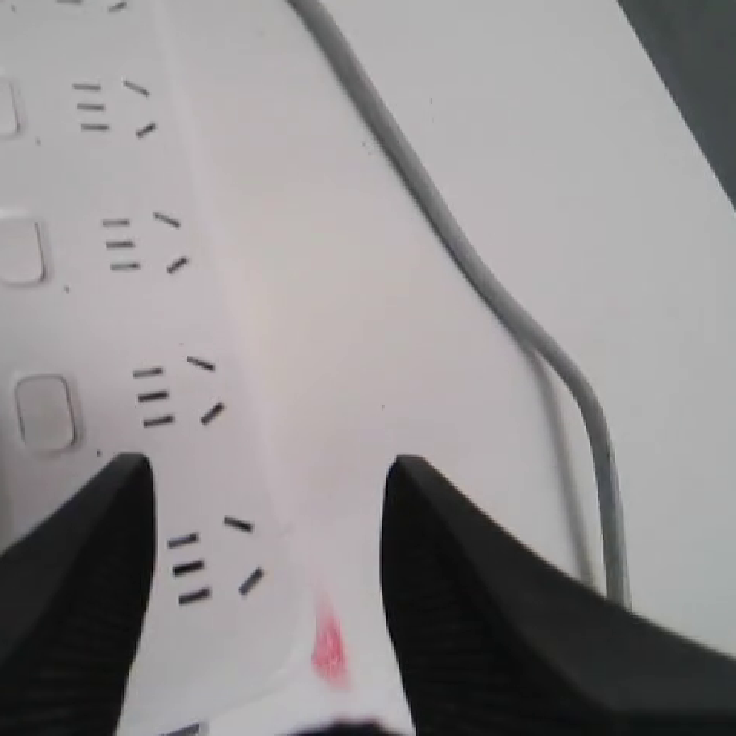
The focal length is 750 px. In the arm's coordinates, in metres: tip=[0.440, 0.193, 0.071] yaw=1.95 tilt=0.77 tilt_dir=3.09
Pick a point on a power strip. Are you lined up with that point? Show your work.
Power strip: pixel (94, 344)
Going straight down, the gripper lands at: (160, 561)
Error right in the picture ≈ -0.020 m
Error up in the picture ≈ 0.051 m
Picture right, in the arm's axes = (cos(yaw), sin(yaw)) = (cos(1.95), sin(1.95)) = (-0.370, 0.929)
Picture up, in the arm's axes = (-sin(yaw), cos(yaw)) = (-0.929, -0.370)
Move = error right · picture right + error up · picture up = -0.020 · (-0.370, 0.929) + 0.051 · (-0.929, -0.370) = (-0.040, -0.037) m
New position = tip + move = (0.440, 0.193) + (-0.040, -0.037) = (0.400, 0.156) m
Length of the move = √((-0.040)² + (-0.037)²) = 0.054 m
Lined up (within 0.02 m)? 0.054 ≥ 0.02, so no
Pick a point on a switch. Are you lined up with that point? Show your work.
Switch: pixel (42, 394)
Going straight down, the gripper lands at: (160, 561)
Error right in the picture ≈ -0.031 m
Error up in the picture ≈ 0.037 m
Picture right, in the arm's axes = (cos(yaw), sin(yaw)) = (cos(1.95), sin(1.95)) = (-0.370, 0.929)
Picture up, in the arm's axes = (-sin(yaw), cos(yaw)) = (-0.929, -0.370)
Move = error right · picture right + error up · picture up = -0.031 · (-0.370, 0.929) + 0.037 · (-0.929, -0.370) = (-0.023, -0.042) m
New position = tip + move = (0.440, 0.193) + (-0.023, -0.042) = (0.417, 0.151) m
Length of the move = √((-0.023)² + (-0.042)²) = 0.048 m
Lined up (within 0.02 m)? 0.048 ≥ 0.02, so no
